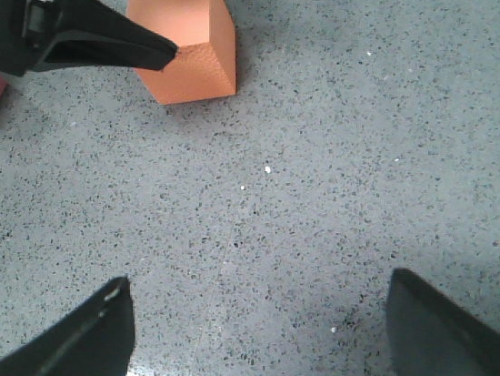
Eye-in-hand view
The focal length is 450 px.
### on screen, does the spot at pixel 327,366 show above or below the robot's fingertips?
below

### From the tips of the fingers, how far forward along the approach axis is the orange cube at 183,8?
21.7 cm

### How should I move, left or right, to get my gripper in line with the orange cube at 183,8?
left

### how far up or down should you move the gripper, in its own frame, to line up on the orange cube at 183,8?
7.5 cm up

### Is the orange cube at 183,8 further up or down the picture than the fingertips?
up

